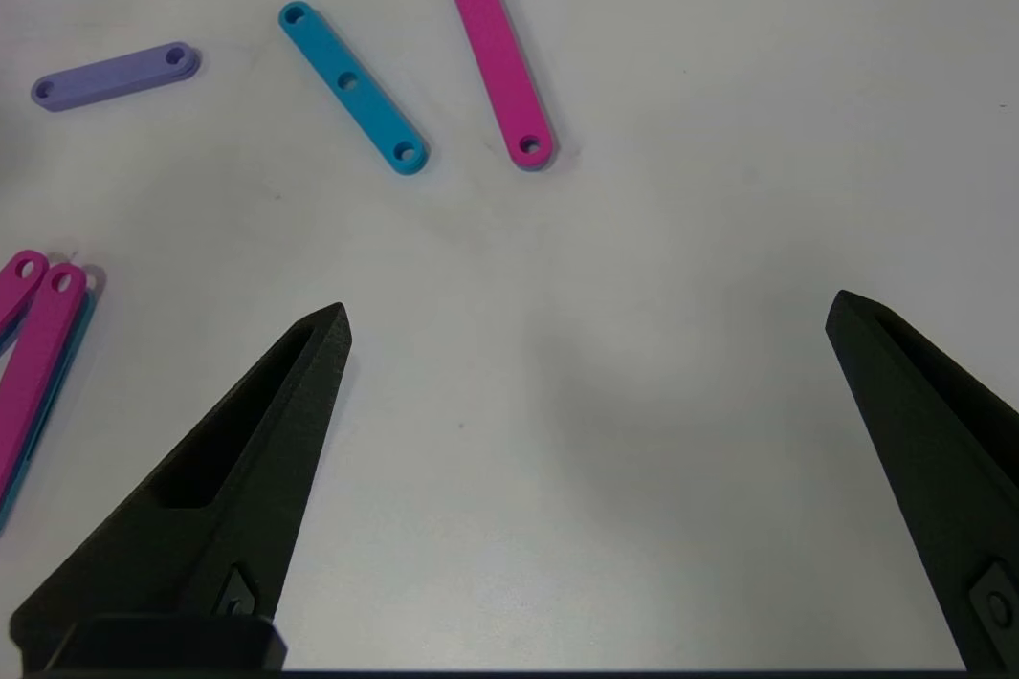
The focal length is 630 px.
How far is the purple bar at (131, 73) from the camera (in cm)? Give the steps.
True span: about 9.0 cm
Endpoints: (33, 99), (200, 55)
Apparent span = sqrt((200 - 33)^2 + (99 - 55)^2) = 173 px
Distance from the camera = focal length * true span / apparent span = 630 * 9.0 / 173 = 32.8 cm
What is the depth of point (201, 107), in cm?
31.1
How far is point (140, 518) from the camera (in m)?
0.074
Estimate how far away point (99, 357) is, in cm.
28.3
